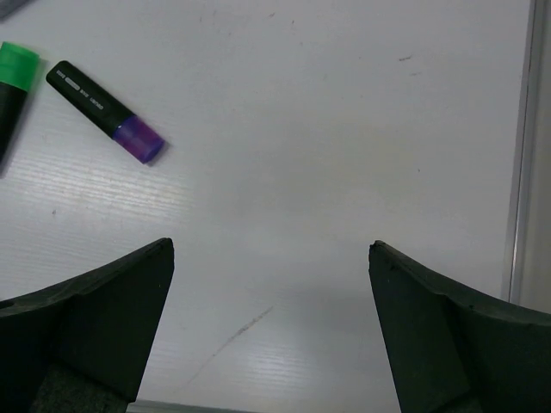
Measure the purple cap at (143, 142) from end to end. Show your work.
Physical size ≈ 3.6 cm
Endpoints: (121, 124), (157, 154)
Apparent size = √((157 - 121)² + (154 - 124)²) = 47 px
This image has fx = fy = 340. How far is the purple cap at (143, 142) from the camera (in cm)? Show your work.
Depth = focal length · physical size / apparent size = 340 · 3.6 / 47 = 26.0 cm
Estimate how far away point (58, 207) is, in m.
0.271
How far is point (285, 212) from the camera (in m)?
0.292
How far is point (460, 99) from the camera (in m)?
0.320
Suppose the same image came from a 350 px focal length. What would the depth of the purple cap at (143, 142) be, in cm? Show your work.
Depth = focal length · physical size / apparent size = 350 · 3.6 / 47 = 26.8 cm
